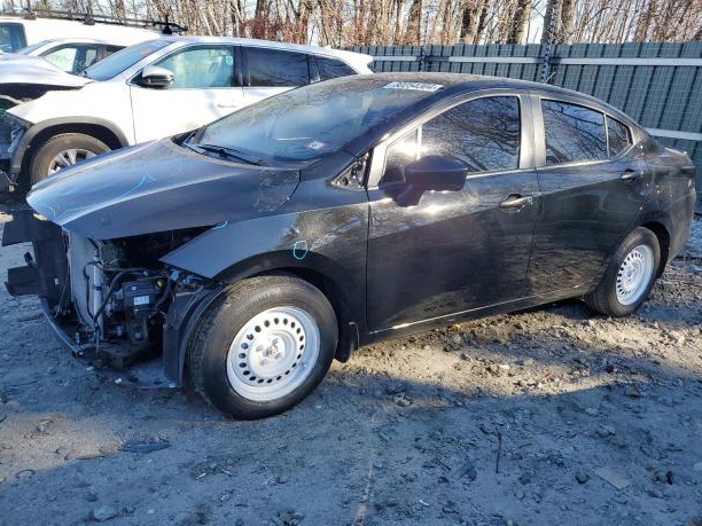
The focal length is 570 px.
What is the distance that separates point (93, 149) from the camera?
6.34m

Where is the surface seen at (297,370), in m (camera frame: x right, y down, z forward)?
(-0.28, 0.57, 3.03)

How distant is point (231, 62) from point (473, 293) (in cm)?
481

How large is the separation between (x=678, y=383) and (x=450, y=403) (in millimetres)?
1550

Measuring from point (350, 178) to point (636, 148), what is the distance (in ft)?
8.09

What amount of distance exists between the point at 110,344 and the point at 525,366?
8.13 ft

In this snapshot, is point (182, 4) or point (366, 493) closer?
point (366, 493)

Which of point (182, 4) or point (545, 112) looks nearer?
point (545, 112)

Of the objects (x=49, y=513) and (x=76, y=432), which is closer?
(x=49, y=513)

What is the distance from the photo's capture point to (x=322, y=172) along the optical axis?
2946 millimetres

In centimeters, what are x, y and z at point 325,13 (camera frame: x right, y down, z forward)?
(-82, -789, 1812)

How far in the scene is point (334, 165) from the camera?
9.75 feet

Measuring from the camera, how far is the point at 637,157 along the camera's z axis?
4.17m

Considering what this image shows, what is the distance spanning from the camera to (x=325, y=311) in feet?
9.74

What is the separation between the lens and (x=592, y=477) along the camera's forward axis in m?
2.69

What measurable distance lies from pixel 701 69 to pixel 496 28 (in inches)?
435

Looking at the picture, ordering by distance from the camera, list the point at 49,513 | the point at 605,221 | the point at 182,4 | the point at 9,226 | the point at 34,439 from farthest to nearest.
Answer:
1. the point at 182,4
2. the point at 605,221
3. the point at 9,226
4. the point at 34,439
5. the point at 49,513

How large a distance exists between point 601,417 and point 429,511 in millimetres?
1308

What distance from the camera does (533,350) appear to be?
391 centimetres

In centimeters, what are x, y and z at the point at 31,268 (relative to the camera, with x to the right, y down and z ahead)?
(-191, 3, 342)

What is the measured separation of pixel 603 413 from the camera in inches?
126

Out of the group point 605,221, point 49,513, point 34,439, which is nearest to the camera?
point 49,513

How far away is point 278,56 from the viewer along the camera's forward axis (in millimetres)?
7146
